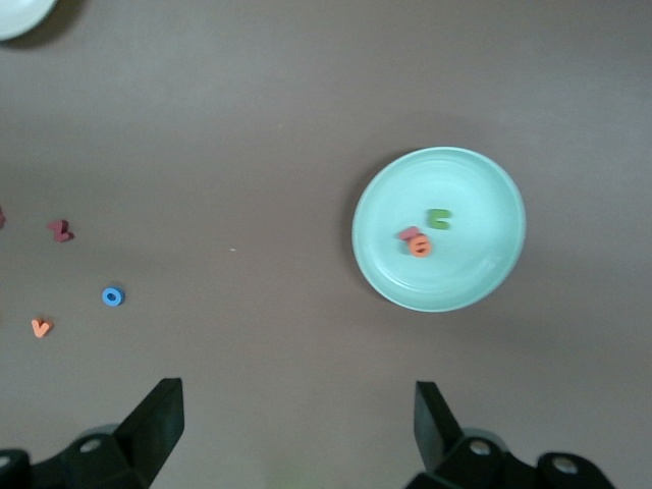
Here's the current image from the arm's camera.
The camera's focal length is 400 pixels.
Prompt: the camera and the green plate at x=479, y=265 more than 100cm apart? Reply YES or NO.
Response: NO.

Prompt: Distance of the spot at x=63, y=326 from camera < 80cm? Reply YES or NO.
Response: YES.

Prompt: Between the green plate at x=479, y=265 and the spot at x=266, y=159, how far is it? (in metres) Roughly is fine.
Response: About 0.29m, straight-line.

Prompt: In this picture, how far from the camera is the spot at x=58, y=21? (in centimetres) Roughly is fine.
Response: Depth: 43cm.

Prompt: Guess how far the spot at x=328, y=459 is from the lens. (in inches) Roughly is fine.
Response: The spot at x=328, y=459 sits about 23in away.

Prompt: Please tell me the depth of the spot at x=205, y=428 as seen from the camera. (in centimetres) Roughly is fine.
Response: Close to 57cm.

